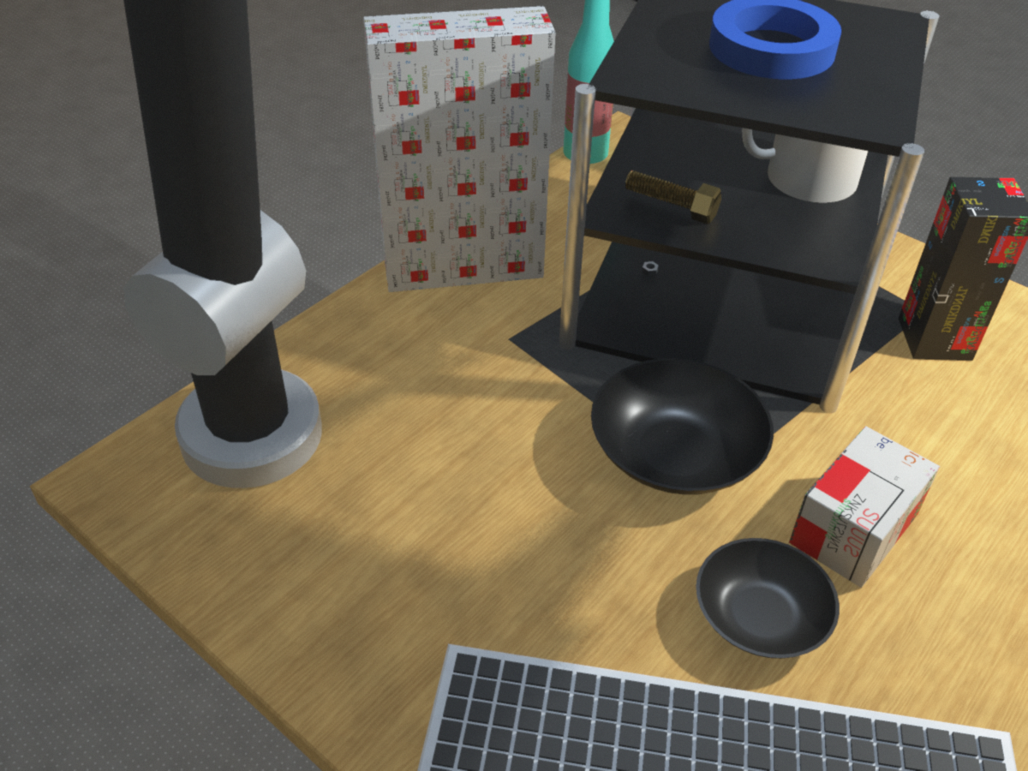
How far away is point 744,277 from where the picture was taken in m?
1.180

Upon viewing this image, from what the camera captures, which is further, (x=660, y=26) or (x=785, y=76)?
(x=660, y=26)

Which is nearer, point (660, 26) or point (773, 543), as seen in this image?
point (773, 543)

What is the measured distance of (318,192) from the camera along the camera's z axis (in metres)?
2.619

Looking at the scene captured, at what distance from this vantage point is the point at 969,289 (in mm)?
1032

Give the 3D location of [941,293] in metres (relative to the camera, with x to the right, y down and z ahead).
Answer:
(0.426, -0.092, 1.037)

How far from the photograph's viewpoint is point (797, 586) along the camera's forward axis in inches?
34.75

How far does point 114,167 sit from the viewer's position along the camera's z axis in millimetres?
2683

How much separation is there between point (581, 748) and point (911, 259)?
0.747m

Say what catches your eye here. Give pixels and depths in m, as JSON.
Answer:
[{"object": "nut", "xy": [649, 269], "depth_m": 1.173}]

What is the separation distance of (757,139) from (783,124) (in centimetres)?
26.3

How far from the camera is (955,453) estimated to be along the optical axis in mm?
1006

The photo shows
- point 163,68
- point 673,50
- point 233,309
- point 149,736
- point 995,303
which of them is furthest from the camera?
point 149,736

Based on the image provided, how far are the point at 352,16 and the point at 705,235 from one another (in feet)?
8.656

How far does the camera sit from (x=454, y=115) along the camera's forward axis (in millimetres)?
1023

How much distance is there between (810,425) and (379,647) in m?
0.476

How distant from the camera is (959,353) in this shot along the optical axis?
1.093m

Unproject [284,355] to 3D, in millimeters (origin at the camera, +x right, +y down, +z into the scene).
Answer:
(-240, -32, 1088)
